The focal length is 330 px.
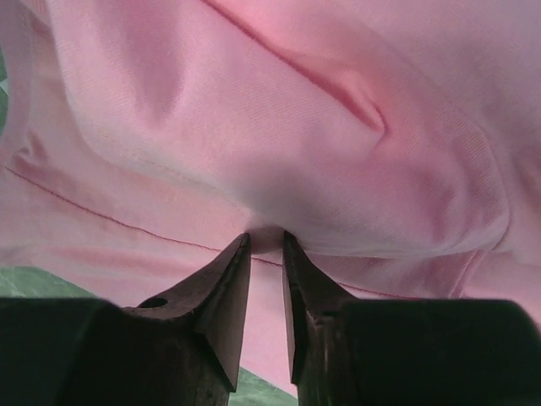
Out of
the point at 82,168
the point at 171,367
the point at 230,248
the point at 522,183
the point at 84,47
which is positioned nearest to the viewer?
the point at 171,367

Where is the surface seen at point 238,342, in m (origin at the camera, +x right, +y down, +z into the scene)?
(-0.016, 0.057, 0.134)

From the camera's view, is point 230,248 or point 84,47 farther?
point 230,248

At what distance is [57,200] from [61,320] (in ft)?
0.538

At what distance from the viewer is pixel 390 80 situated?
0.094 m

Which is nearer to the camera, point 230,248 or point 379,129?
point 379,129

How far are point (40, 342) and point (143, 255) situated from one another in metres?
0.164

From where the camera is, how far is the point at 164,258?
0.184 meters

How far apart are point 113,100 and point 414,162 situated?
0.088 m

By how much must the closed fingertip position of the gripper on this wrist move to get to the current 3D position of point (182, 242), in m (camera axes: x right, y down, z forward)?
(-0.045, 0.003, 0.025)

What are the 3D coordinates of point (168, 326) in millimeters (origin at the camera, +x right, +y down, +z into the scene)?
(-17, 20, 52)

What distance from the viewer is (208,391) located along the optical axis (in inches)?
3.16

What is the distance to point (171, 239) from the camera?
0.576 feet

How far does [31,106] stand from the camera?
0.511ft

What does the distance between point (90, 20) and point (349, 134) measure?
73 millimetres

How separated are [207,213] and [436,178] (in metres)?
0.100

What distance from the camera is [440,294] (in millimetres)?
139

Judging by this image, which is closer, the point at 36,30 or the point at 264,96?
the point at 264,96

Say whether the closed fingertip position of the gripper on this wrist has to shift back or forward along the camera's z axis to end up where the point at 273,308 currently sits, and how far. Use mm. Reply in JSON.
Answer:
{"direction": "forward", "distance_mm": 32}

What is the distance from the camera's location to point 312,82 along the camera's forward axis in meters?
0.099

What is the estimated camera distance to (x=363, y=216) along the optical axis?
0.331 ft

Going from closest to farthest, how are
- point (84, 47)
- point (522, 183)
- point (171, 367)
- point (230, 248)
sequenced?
point (171, 367) < point (84, 47) < point (522, 183) < point (230, 248)

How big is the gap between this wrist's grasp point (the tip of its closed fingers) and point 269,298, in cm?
4.4

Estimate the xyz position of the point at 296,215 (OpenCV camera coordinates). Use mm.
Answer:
(6, 4, 107)

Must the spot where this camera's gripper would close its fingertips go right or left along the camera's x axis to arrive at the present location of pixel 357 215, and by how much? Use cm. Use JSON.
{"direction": "right", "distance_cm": 3.0}

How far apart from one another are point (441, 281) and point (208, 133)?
0.365 ft

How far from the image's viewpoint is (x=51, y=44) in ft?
0.447
